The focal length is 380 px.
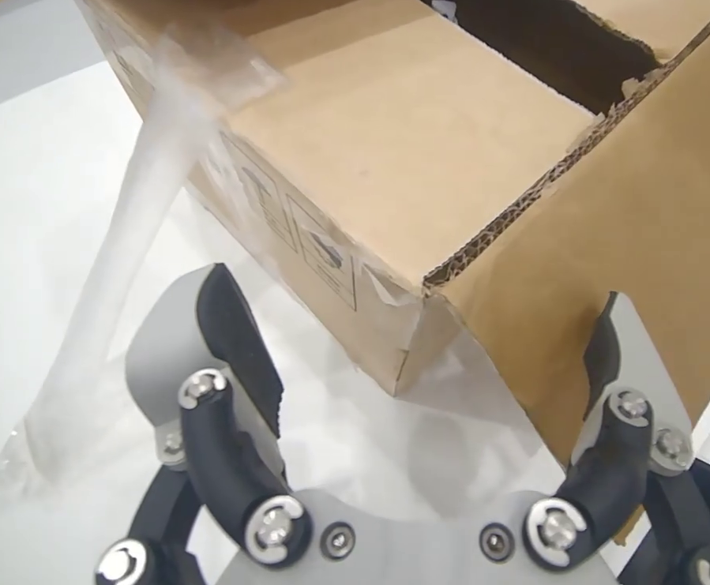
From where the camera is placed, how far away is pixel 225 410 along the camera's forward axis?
0.08 m

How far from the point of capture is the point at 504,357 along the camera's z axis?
106mm

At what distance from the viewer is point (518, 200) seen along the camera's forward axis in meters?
0.11

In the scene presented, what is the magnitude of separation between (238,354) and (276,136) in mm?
80

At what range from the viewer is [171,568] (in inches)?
3.00

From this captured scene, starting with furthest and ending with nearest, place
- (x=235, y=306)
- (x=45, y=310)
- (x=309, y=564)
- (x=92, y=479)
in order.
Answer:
(x=45, y=310) > (x=92, y=479) > (x=235, y=306) > (x=309, y=564)

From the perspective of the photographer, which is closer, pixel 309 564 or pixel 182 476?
pixel 309 564

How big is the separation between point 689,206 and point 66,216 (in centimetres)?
40.5

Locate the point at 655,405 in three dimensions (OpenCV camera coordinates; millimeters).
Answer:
(66, 26, 74)

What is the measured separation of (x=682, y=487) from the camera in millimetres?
66

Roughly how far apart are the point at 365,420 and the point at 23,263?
10.77 inches

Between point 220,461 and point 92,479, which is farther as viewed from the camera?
point 92,479

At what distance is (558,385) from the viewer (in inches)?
4.41

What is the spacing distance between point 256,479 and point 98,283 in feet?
0.90

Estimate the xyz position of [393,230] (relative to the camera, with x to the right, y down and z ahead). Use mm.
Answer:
(12, -20, 119)

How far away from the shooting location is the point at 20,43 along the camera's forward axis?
139.9 centimetres

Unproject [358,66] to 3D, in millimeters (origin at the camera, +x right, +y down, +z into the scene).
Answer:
(1, -91, 148)

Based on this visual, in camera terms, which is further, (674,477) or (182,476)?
(182,476)

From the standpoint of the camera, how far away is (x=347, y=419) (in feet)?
0.80

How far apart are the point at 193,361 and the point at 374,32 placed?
0.15 m

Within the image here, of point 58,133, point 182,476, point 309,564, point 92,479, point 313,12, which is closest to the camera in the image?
point 309,564

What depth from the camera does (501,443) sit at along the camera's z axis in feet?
0.76

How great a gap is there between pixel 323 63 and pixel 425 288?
0.348 ft
